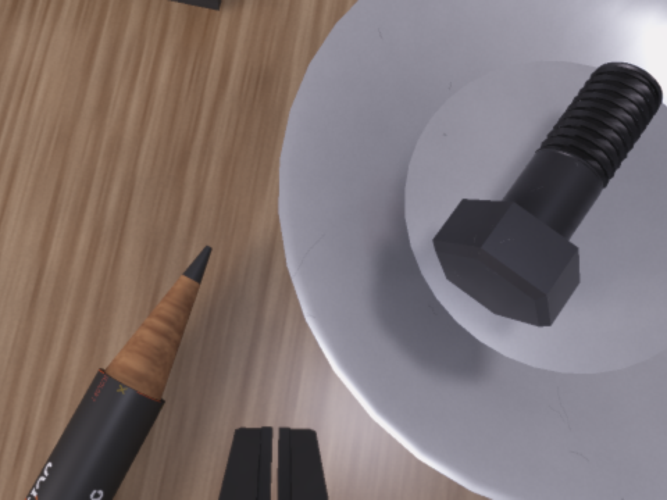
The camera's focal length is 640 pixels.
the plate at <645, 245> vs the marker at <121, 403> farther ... The plate.
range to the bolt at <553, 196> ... 15.9 cm.
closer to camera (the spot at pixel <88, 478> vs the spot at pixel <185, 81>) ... The spot at pixel <88, 478>.
